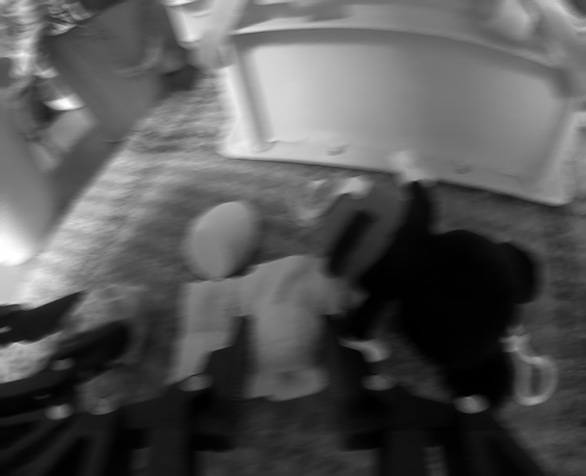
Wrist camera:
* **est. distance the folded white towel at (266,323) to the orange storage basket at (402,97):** 15.3 cm
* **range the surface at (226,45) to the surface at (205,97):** 19.7 cm
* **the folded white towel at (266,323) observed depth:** 10.3 cm
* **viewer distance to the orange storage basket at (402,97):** 16.8 cm
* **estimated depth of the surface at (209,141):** 27.3 cm
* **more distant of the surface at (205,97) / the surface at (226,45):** The surface at (205,97)
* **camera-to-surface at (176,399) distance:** 6.2 cm
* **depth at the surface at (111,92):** 26.6 cm
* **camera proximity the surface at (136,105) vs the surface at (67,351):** The surface at (67,351)
